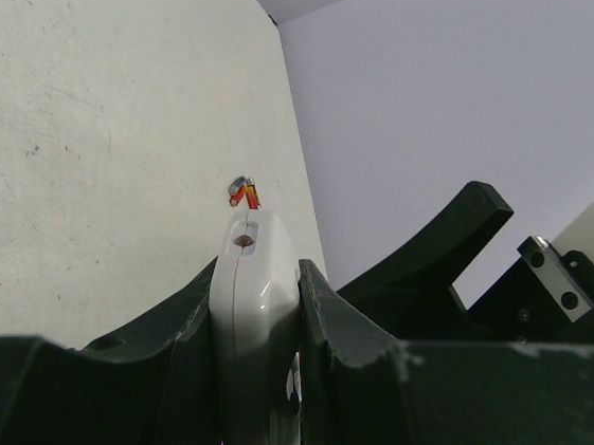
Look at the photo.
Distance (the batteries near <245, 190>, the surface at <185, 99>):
133 mm
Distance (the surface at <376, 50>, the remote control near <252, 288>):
863 mm
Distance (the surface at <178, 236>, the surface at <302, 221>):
391 mm
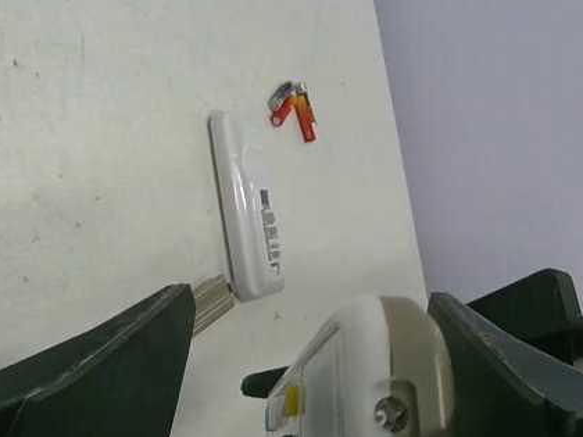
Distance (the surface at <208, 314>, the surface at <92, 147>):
122 mm
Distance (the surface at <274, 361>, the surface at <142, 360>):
305 mm
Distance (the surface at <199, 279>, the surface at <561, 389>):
289 mm
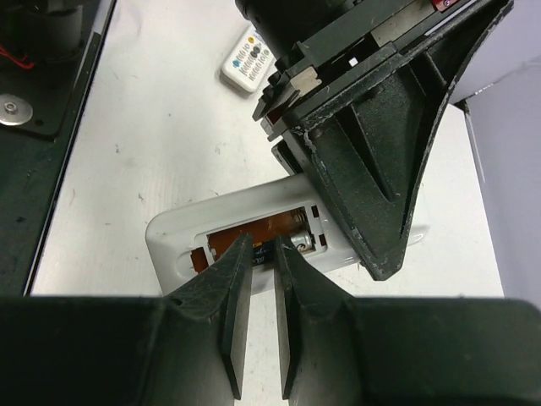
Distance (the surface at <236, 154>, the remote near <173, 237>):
262 mm
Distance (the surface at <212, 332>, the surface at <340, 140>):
100 mm
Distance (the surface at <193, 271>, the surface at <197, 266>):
3 mm
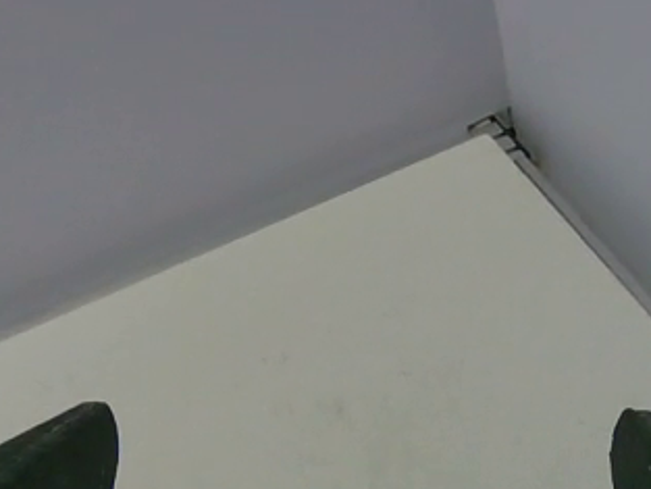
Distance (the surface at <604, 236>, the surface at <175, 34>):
395 mm
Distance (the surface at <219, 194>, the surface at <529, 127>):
303 mm
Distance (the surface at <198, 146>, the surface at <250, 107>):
60 mm
